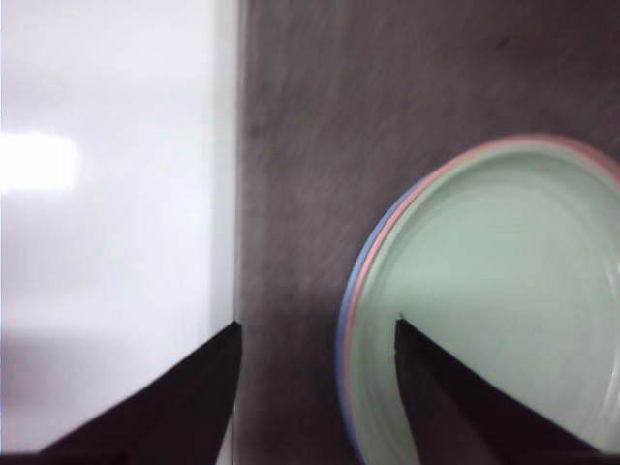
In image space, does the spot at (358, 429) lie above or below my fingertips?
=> below
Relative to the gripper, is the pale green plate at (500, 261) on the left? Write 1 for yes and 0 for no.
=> 0
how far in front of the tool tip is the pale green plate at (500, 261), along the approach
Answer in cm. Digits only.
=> 12.0
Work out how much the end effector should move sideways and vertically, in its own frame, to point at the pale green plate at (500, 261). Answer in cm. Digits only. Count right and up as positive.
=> [10.2, -3.3]
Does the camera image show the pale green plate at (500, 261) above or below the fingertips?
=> above
